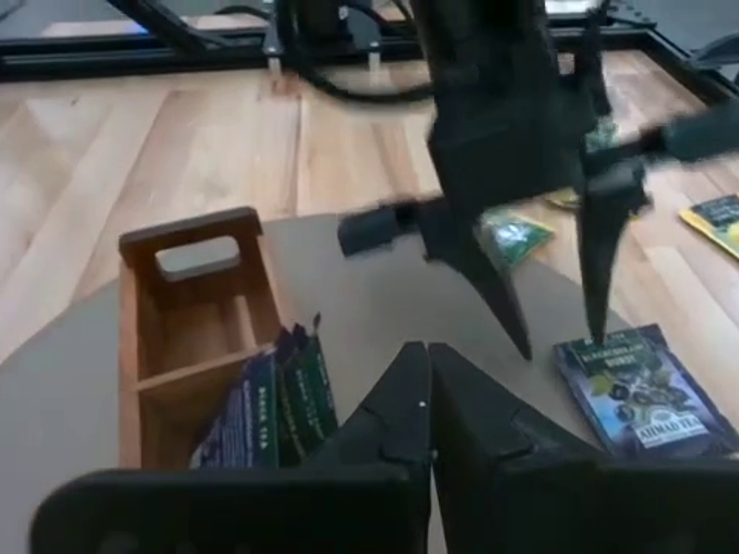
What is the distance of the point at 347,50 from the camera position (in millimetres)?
533

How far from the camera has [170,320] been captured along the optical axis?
28.0 centimetres

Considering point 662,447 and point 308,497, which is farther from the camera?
point 662,447

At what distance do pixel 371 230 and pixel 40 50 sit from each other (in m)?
0.533

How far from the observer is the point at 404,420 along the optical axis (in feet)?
0.227

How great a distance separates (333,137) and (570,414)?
30.4cm

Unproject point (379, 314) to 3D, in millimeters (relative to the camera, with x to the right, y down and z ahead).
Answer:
(6, 22, 291)

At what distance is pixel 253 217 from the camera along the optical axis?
0.851 ft

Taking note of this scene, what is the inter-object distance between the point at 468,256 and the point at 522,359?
0.071 metres

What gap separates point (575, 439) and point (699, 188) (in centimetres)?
39.3

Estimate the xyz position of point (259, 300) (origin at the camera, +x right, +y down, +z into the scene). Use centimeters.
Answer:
(-6.3, 1.4, 28.8)

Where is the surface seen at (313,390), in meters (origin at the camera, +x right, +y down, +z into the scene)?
(-0.022, 0.044, 0.193)

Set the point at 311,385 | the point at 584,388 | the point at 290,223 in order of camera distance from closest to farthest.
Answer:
the point at 311,385 < the point at 584,388 < the point at 290,223

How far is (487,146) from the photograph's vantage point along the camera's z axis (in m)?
0.198

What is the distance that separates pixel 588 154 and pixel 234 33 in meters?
0.481

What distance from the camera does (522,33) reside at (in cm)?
20.5

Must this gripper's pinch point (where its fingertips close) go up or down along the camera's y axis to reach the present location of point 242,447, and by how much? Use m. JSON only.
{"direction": "down", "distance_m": 0.041}

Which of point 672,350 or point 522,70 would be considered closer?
point 522,70

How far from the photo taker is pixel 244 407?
18.5 cm

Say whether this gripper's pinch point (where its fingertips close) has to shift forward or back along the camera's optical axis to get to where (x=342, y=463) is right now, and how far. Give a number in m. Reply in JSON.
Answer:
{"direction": "back", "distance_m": 0.051}

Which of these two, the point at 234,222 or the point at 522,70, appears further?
the point at 234,222

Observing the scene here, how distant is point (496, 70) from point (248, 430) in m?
0.173

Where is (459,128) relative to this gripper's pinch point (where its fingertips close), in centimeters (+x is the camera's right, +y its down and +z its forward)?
(2.4, -8.0, 9.4)

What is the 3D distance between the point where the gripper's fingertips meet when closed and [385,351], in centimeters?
16.5

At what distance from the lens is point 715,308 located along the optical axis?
11.35 inches

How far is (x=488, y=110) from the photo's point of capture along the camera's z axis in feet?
0.662

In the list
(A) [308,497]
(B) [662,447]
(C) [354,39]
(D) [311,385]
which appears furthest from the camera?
(C) [354,39]
